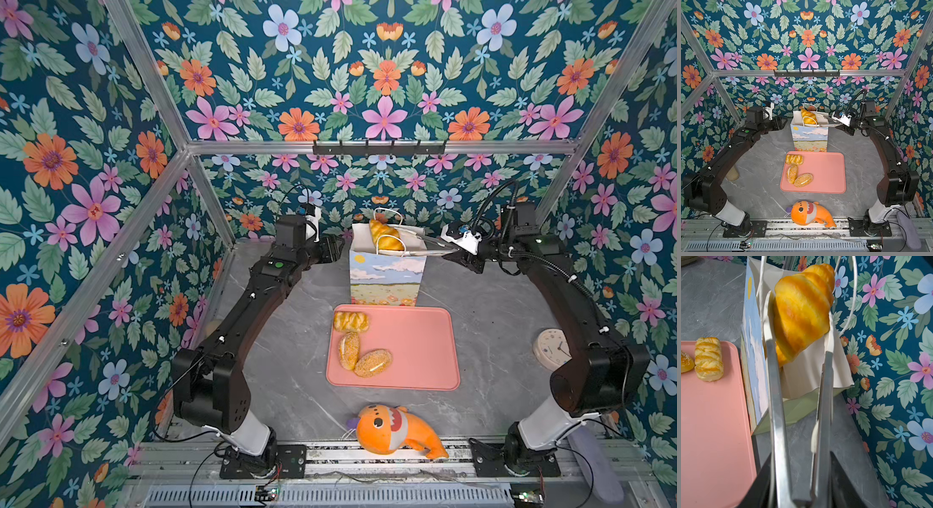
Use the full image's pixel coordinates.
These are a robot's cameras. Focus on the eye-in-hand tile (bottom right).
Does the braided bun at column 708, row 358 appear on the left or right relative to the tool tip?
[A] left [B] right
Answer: A
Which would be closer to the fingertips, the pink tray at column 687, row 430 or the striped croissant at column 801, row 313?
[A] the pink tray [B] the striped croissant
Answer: B
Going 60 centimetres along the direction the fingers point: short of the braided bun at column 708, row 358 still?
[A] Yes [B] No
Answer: B
